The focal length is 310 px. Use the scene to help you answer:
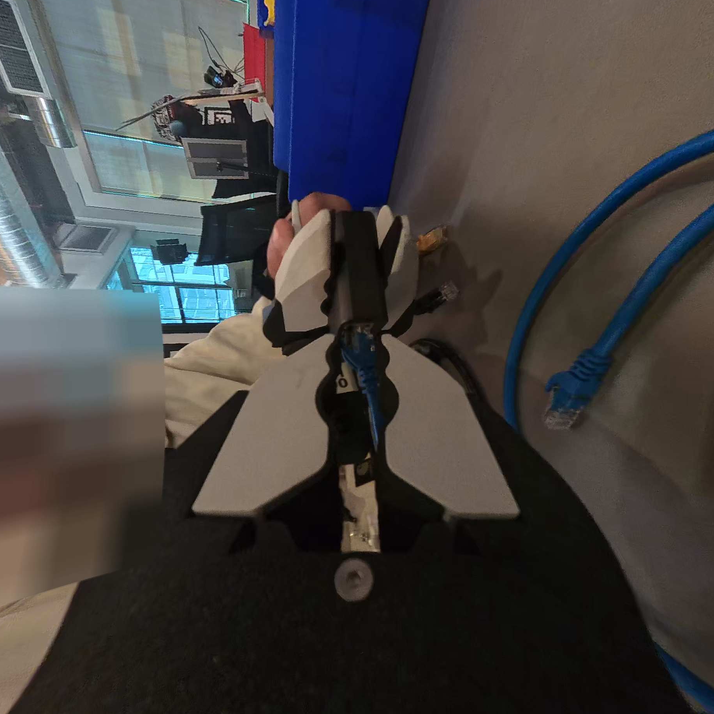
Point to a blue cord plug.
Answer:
(361, 349)

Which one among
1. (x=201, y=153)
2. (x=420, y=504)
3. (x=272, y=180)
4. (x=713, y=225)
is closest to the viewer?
(x=420, y=504)

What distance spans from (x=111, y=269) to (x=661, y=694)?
4952 mm

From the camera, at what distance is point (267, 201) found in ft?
4.834

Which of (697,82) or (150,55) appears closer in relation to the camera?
(697,82)

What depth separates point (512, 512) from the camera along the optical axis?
0.062 metres

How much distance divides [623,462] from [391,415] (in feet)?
0.327

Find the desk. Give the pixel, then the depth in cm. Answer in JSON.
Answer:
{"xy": [551, 130], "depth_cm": 15.0}

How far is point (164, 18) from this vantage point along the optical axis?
3.501 meters

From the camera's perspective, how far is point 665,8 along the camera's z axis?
0.108m

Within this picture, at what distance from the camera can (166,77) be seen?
3.799 meters

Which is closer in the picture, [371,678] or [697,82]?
[371,678]

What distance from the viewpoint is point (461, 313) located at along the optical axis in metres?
0.216

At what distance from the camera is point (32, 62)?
3.109 m

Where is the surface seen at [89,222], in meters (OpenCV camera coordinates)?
(-3.617, -1.808, 4.315)

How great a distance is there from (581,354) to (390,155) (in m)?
0.262

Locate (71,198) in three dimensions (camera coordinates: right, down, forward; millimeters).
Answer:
(-3674, -2037, 4115)

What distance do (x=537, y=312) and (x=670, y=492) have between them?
0.289ft

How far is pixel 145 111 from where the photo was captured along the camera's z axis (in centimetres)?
396.9
